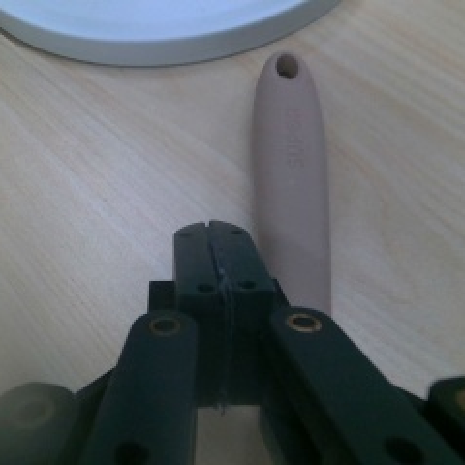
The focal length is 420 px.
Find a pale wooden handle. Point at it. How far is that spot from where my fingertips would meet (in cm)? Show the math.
Where the fingertips would meet: pixel (205, 256), depth: about 11.2 cm
Pale wooden handle: pixel (289, 165), depth: about 13.1 cm
Ahead = object depth - fingertip depth = 13.1 - 11.2 = 1.9 cm
Right of the fingertips: about 2.8 cm
Down from the fingertips: about -2.7 cm
Distance = sqrt(ahead^2 + right^2 + down^2) = sqrt(1.9^2 + 2.8^2 + (-2.7)^2) = 4.3 cm
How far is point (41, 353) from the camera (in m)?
0.127
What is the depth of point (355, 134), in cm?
14.7
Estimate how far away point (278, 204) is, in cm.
12.7
